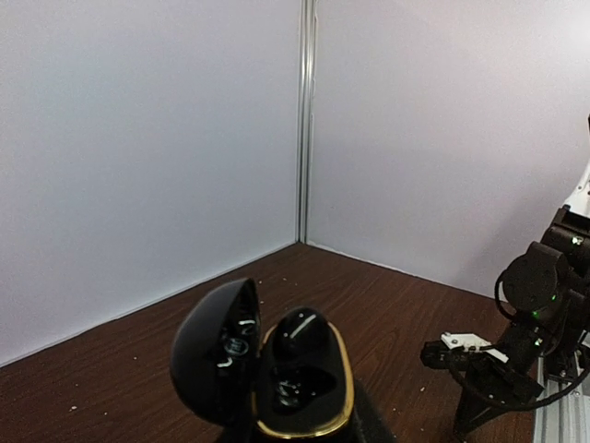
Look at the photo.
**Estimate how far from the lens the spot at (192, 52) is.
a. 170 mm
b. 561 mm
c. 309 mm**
b. 561 mm

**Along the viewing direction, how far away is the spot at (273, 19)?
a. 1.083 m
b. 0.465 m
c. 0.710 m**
c. 0.710 m

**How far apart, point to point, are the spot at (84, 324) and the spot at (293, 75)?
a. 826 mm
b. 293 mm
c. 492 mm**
a. 826 mm

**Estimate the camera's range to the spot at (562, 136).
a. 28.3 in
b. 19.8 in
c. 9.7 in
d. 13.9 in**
b. 19.8 in

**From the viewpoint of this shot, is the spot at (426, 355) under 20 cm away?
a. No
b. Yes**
a. No

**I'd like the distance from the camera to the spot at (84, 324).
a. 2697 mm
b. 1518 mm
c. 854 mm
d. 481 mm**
d. 481 mm

